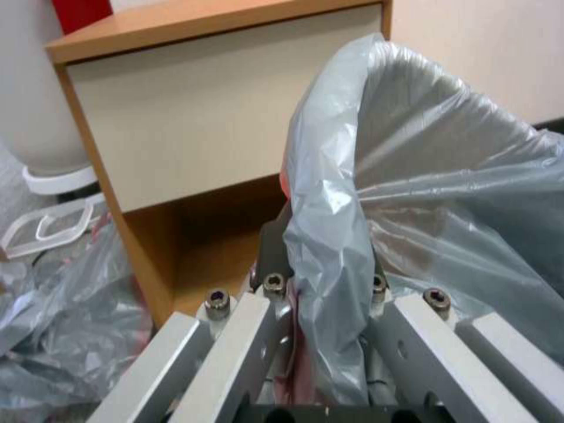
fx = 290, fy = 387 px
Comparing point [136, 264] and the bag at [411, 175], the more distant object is point [136, 264].
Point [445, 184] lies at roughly 0.157 m from the camera.
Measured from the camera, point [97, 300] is 0.445 m away.
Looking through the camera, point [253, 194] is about 0.741 m away.
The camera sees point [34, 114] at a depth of 0.787 m.
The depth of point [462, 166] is 0.152 m.
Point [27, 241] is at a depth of 0.819 m.
